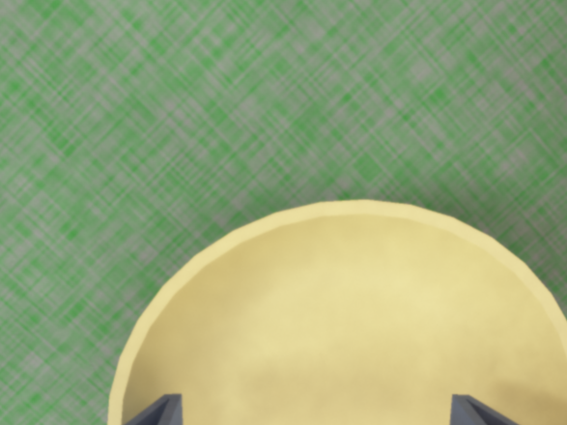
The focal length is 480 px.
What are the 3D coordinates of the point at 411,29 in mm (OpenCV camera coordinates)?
(31, -45, 119)

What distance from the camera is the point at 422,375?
13.0 cm

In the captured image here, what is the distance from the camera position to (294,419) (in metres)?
0.13

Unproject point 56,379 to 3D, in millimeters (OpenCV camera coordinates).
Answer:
(-62, 45, 130)

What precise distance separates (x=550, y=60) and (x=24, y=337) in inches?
6.07

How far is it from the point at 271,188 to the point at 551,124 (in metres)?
0.07

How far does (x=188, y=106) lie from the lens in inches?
4.70

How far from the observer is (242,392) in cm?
12.8

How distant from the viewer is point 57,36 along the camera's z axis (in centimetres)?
11.5

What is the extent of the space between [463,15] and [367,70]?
2.7cm

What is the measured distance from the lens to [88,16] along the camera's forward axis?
0.12m

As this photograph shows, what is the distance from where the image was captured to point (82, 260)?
125mm

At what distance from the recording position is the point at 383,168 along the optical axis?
0.407 ft
